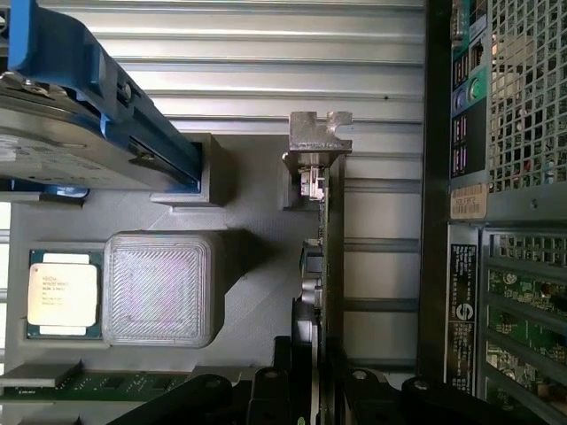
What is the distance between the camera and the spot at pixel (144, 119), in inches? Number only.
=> 4.4
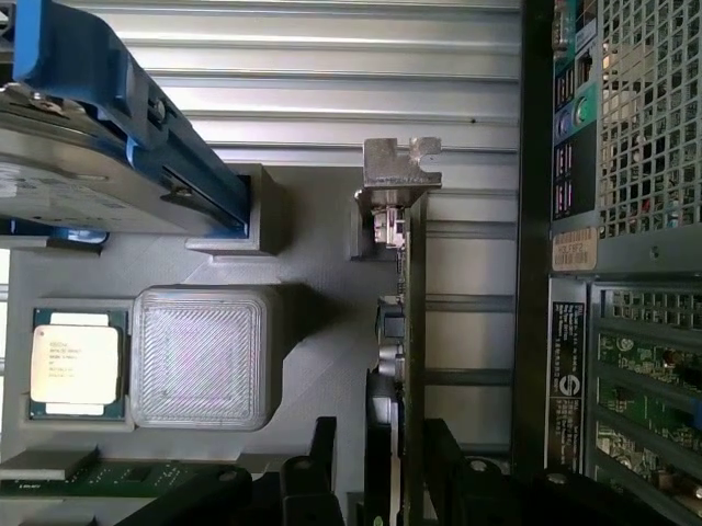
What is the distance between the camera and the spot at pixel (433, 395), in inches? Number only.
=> 8.9
